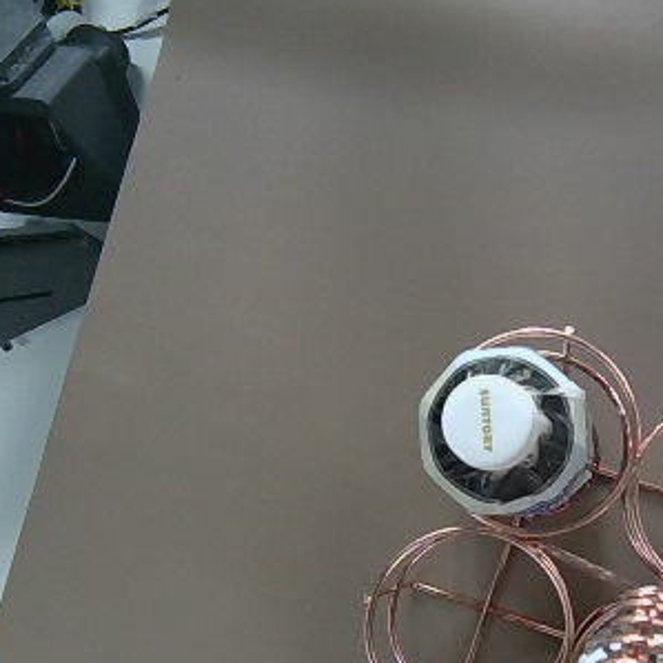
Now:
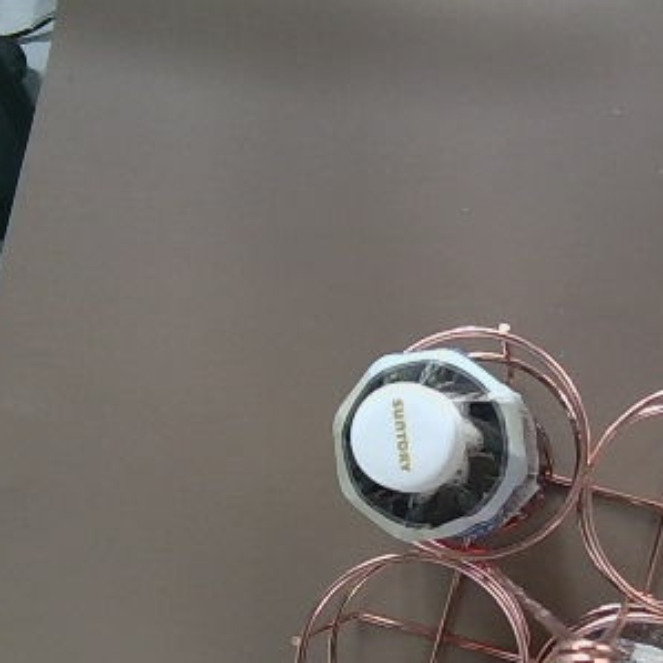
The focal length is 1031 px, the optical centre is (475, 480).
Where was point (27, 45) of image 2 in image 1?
[131, 41]
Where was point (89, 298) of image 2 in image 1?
[184, 280]
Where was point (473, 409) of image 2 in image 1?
[545, 401]
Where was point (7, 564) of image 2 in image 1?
[97, 518]
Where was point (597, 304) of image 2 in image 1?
[649, 312]
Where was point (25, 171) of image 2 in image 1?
[132, 162]
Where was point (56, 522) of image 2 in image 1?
[143, 483]
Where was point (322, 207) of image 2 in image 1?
[401, 209]
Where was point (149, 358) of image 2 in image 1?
[236, 338]
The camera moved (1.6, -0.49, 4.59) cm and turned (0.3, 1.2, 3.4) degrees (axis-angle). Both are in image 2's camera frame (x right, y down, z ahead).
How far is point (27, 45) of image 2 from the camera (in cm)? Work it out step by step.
Same point in image 1: (131, 41)
Lens distortion: small
Without the rotation = (131, 41) rotated by (-0.3, -1.2, -3.4) degrees = (82, 66)
Shift in x = 82 - 27 = 55 px
Pixels from centre = 82 - 475 = -393 px
Depth = (focal length * move right - pixels from centre * move ahead) / shift = (1031 * 1.6 - (-393) * 4.59) / 55 = (1649.6 - (-1803.87)) / 55 = 3453.47 / 55 = 62.8 cm
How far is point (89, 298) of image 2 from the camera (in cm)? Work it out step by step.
Same point in image 1: (184, 280)
Lens distortion: small
Without the rotation = (184, 280) rotated by (-0.3, -1.2, -3.4) degrees = (150, 303)
Shift in x = 150 - 89 = 61 px
Pixels from centre = 150 - 475 = -325 px
Depth = (focal length * move right - pixels from centre * move ahead) / shift = (1031 * 1.6 - (-325) * 4.59) / 61 = (1649.6 - (-1491.75)) / 61 = 3141.35 / 61 = 51.5 cm
